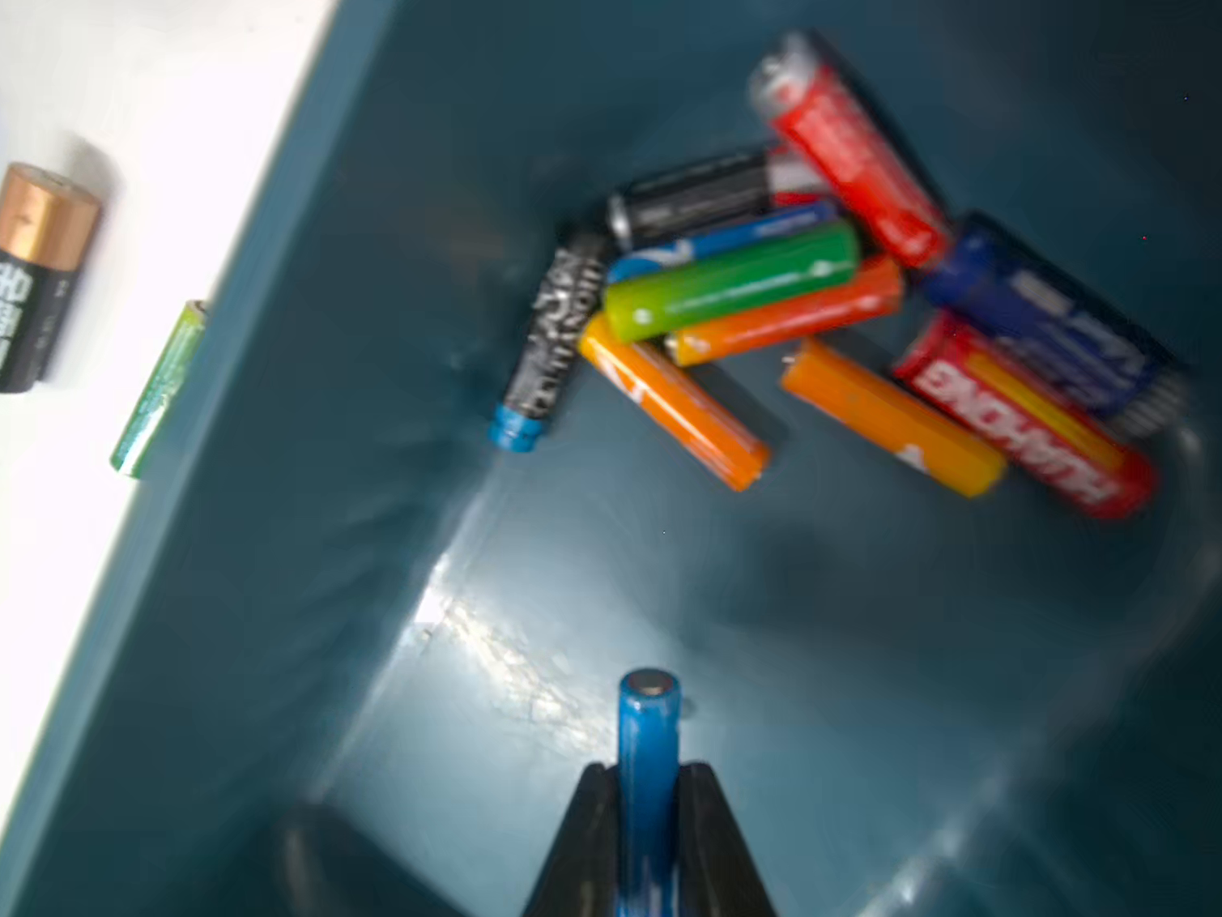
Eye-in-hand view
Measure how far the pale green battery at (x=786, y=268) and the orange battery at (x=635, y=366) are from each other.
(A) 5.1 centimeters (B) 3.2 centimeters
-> (B)
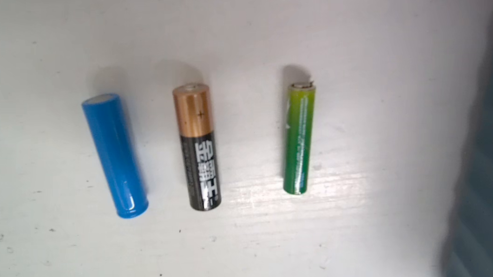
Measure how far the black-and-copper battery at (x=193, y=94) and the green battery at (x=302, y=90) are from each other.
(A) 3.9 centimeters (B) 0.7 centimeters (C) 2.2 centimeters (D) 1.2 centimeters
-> (A)
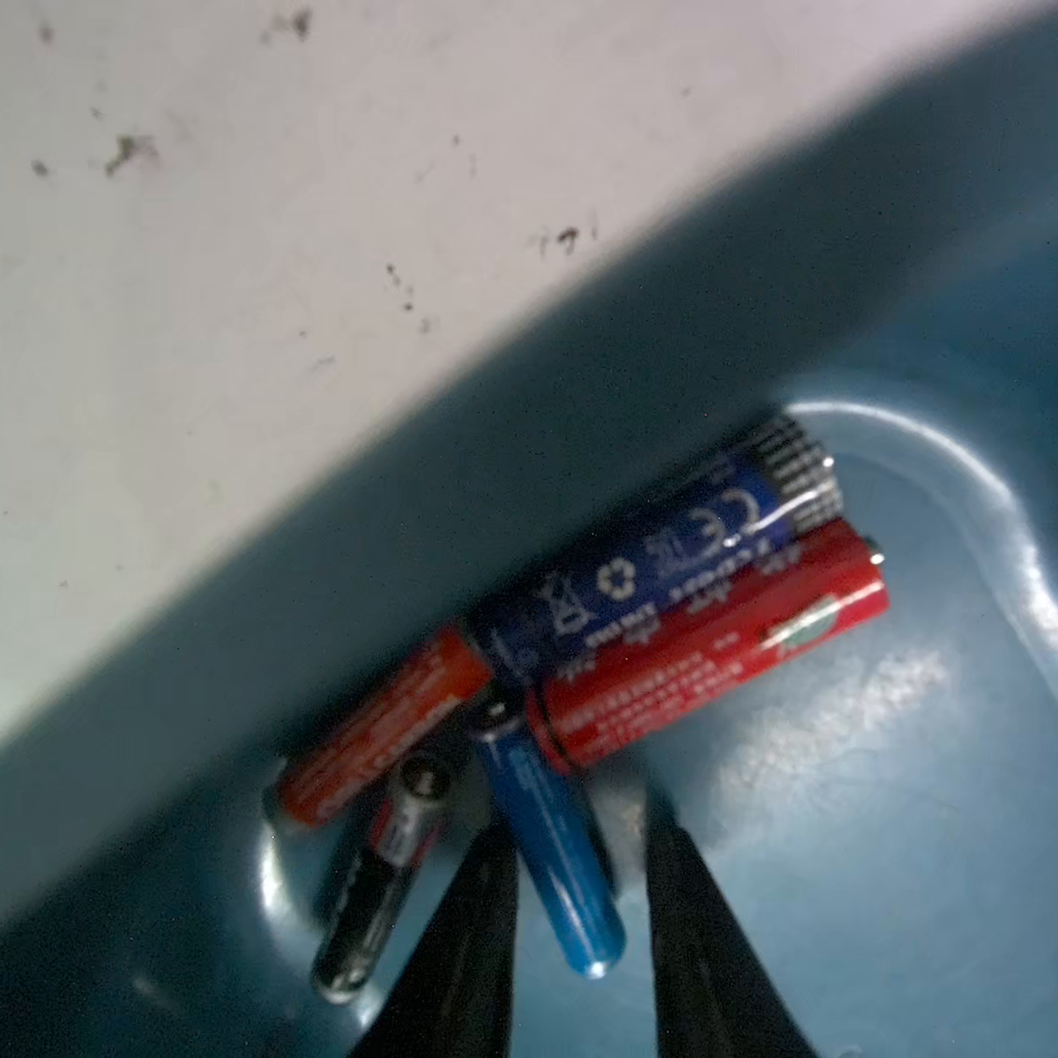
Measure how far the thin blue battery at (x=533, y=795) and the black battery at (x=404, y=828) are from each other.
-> 2.0 centimeters
